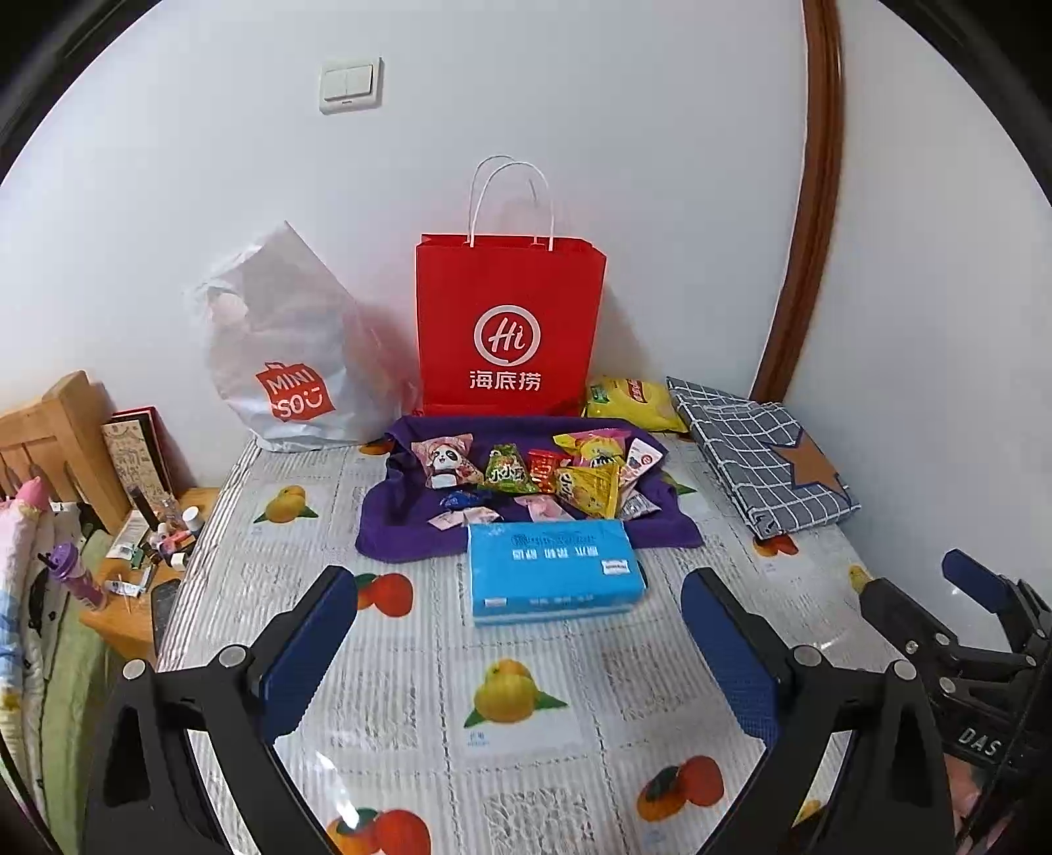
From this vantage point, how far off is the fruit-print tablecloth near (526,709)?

11.5 inches

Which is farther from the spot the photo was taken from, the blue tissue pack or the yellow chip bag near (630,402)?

the yellow chip bag

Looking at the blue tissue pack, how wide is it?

3.7 inches

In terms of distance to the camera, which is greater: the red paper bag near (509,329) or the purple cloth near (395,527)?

the red paper bag

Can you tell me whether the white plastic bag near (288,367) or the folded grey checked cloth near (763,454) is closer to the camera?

the white plastic bag

